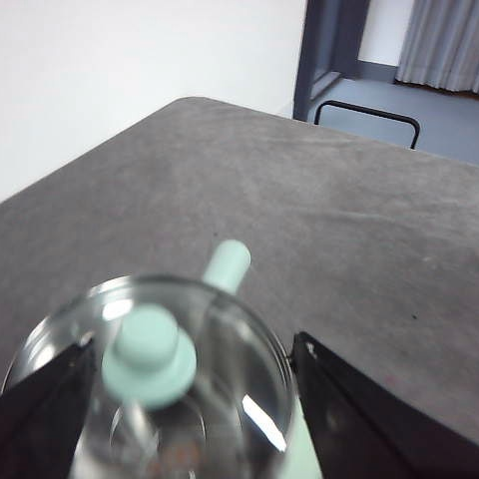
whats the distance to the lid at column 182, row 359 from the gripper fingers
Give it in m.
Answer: 0.118 metres.
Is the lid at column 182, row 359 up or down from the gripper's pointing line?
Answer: Down.
